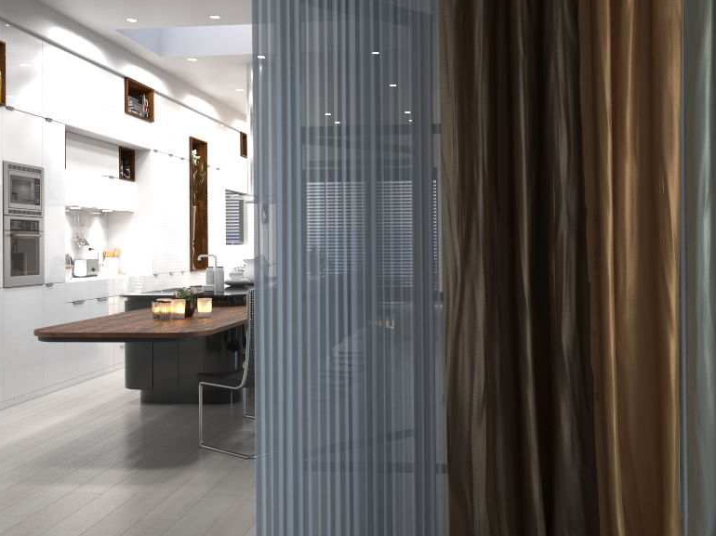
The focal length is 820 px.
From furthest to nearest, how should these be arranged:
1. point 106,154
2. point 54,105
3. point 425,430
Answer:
point 106,154, point 54,105, point 425,430

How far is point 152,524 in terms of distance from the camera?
3.83m

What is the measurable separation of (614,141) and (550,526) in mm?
1013

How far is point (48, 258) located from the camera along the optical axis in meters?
7.30

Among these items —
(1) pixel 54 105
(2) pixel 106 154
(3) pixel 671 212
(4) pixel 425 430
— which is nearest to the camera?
(3) pixel 671 212

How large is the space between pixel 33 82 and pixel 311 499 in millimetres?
5838

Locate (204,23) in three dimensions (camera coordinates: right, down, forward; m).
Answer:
(-1.43, -2.28, 7.67)

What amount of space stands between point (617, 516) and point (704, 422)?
1.10 feet

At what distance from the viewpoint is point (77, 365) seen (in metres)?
7.83

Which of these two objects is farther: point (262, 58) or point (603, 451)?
point (262, 58)

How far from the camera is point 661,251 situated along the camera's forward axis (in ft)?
6.77

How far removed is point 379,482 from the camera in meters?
2.30

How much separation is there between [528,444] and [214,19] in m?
6.36

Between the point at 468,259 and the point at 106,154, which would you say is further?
the point at 106,154

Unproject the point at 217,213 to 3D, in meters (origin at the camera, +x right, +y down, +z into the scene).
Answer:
(-2.01, -0.79, 11.87)

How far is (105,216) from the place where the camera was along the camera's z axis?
9563 millimetres

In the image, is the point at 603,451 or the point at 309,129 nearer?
the point at 603,451

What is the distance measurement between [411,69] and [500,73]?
249 millimetres

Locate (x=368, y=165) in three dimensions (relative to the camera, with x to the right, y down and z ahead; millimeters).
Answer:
(30, -284, 2281)

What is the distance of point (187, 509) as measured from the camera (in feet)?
13.2

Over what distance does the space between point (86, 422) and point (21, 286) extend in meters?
1.48

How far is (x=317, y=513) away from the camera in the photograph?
2.30 m

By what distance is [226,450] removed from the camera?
518 centimetres
